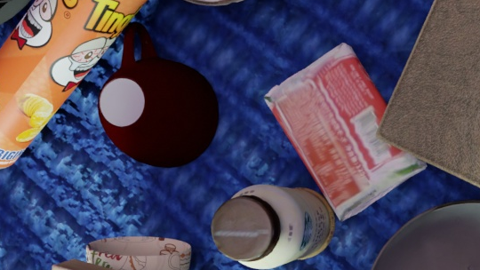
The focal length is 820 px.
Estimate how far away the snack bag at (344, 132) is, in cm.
61.6
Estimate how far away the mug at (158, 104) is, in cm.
62.9
